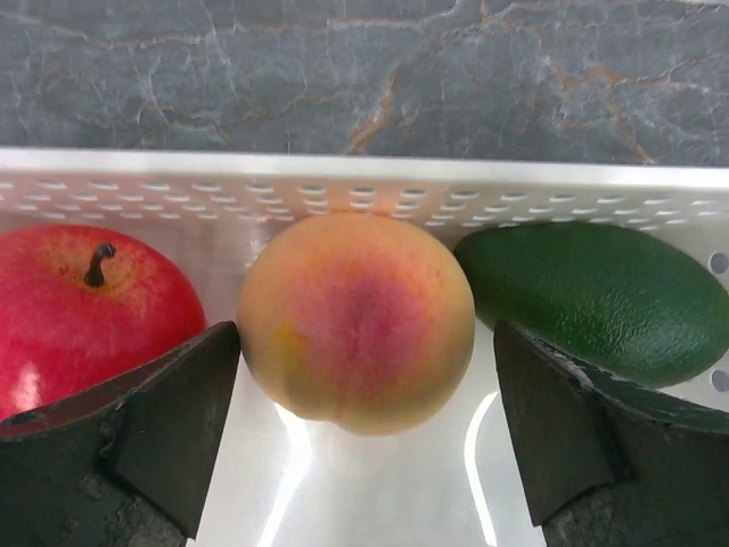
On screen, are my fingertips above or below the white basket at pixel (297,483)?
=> above
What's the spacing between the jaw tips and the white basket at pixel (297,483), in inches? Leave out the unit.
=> 3.5
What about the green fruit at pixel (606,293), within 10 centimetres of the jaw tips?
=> yes
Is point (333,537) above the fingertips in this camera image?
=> no
